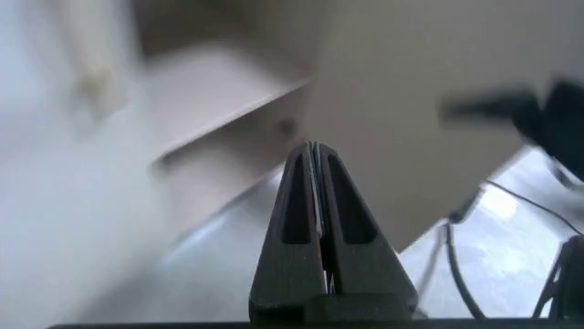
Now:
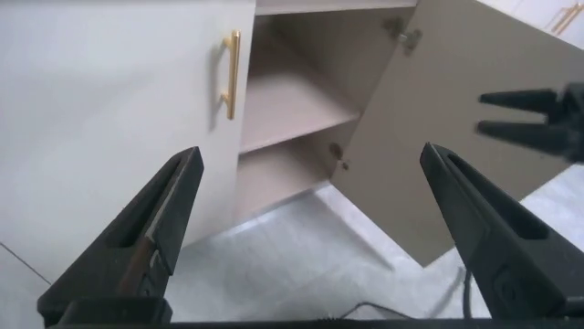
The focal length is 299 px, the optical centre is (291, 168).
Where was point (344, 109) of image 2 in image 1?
[287, 75]
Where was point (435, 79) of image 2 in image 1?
[394, 16]
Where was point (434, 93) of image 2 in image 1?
[395, 36]
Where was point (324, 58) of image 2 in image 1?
[251, 17]
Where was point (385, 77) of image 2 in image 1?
[330, 26]
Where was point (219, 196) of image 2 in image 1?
[142, 219]
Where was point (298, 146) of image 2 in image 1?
[239, 132]
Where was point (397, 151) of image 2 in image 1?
[358, 117]
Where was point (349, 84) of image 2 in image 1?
[288, 44]
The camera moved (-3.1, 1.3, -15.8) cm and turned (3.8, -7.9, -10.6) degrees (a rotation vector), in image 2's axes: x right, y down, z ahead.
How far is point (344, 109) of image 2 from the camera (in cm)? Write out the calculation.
In image 1: (287, 75)
Lens distortion: small
Corrected for the turn = (287, 75) rotated by (-3.8, 7.9, 10.6) degrees = (343, 100)
Disparity in y = 100 - 109 = -9 px, too small to triangulate
Estimated depth ~ 82.6 cm
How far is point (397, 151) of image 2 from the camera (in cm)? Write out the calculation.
In image 1: (358, 117)
Lens distortion: small
Corrected for the turn = (358, 117) rotated by (-3.8, 7.9, 10.6) degrees = (409, 153)
Disparity in x = 409 - 397 = 12 px
Pixels from centre = 409 - 291 = 118 px
Depth = (focal length * move right - pixels from centre * move ahead) / disparity = (299 * (-3.1) - 118 * (-15.8)) / 12 = (-926.9 - (-1864.4)) / 12 = 937.5 / 12 = 78.1 cm
